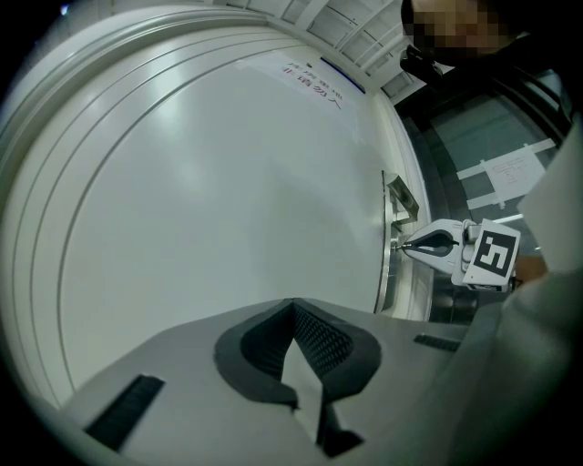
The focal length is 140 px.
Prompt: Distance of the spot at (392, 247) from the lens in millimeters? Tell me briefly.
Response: Somewhere near 239 mm.

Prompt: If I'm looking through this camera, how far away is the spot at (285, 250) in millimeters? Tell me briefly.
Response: Estimated at 149 mm.

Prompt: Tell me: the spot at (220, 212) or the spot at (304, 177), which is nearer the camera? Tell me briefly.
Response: Pretty sure it's the spot at (220, 212).

